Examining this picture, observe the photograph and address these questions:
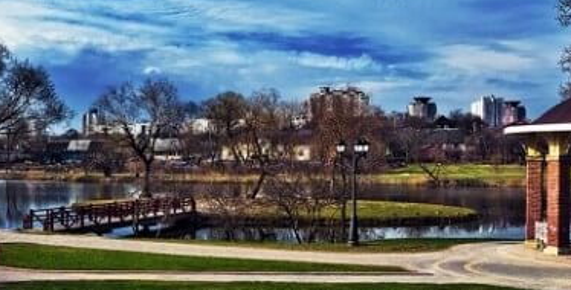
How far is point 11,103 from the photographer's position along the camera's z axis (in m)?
36.0

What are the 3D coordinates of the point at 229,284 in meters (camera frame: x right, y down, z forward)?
(-0.94, 2.29, 14.44)

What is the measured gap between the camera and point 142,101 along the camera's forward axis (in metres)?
70.3

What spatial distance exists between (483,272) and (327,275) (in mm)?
3112

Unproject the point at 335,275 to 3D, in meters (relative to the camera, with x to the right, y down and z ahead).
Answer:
(0.89, 2.43, 16.69)

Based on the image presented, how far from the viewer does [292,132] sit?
69.7m

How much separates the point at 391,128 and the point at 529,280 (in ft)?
206

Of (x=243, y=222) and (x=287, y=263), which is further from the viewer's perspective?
(x=243, y=222)

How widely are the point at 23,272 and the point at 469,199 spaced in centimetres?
4265

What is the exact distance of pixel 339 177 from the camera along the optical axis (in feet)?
137

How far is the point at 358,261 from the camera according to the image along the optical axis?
19.6m

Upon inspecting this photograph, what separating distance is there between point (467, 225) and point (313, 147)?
42.0ft

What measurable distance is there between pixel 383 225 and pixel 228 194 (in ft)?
43.6

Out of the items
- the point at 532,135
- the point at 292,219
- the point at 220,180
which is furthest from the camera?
the point at 220,180

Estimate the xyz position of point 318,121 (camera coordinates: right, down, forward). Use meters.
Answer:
(1.88, -1.45, 52.59)

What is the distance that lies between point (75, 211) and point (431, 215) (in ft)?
53.8

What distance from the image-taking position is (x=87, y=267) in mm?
17003

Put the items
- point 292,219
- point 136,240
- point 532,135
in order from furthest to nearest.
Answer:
1. point 292,219
2. point 136,240
3. point 532,135

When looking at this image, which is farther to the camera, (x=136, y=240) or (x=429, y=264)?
(x=136, y=240)

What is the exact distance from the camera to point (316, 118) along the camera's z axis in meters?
54.6

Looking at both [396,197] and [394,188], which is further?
[394,188]

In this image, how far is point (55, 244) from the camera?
74.9ft

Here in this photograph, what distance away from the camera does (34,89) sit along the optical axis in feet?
119
